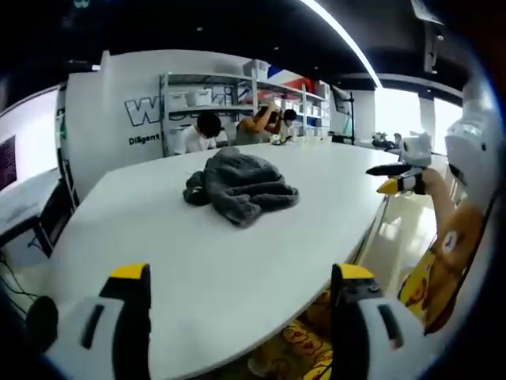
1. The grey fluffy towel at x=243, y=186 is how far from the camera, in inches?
Estimated at 13.6 in.
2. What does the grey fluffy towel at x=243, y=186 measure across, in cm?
Roughly 20.3 cm.
